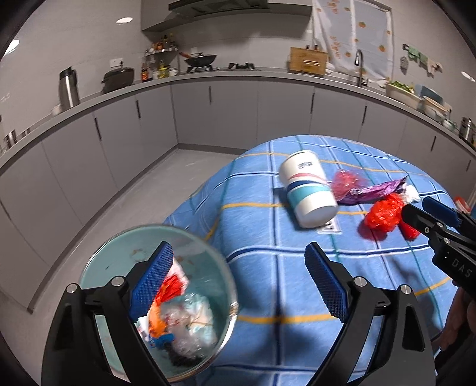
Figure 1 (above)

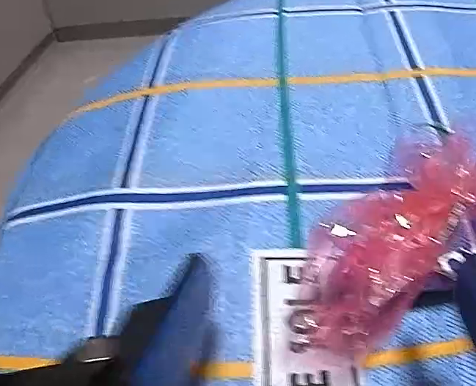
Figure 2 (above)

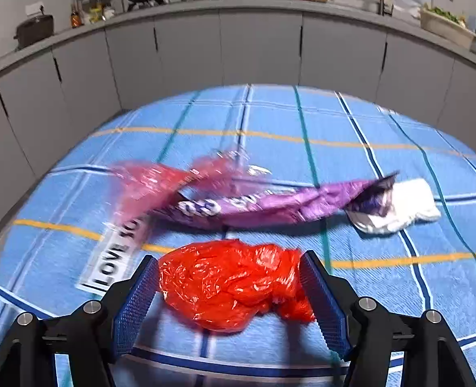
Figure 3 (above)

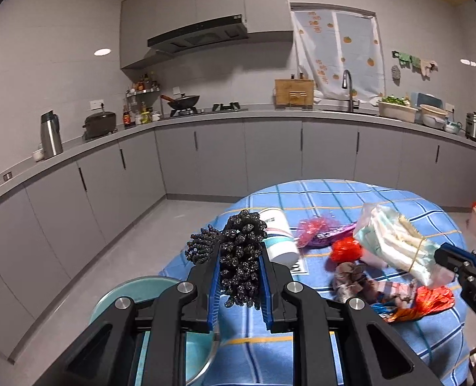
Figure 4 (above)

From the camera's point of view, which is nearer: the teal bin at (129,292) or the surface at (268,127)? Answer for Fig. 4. the teal bin at (129,292)
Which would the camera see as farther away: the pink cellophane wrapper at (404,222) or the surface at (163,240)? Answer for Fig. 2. the surface at (163,240)
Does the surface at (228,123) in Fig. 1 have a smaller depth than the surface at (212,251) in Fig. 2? no
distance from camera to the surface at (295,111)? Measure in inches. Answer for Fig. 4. 52.7 in
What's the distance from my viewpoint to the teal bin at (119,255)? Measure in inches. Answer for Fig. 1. 9.5 in
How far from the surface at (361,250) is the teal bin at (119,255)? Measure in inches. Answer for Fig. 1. 14.2 in
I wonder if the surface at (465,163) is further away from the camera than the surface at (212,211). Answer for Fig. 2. no
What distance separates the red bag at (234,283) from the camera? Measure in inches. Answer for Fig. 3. 4.6 in
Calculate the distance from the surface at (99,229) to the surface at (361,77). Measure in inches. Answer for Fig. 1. 100.5 in
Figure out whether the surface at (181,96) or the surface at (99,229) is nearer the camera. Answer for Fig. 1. the surface at (99,229)
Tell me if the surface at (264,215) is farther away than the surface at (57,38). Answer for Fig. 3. no
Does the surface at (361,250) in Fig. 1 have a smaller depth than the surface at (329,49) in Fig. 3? yes
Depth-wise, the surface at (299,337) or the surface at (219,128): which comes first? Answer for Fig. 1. the surface at (299,337)
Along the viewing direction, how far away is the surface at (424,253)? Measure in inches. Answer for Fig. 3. 6.4 in
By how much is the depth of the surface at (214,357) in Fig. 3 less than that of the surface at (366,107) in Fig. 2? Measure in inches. 4.3 in
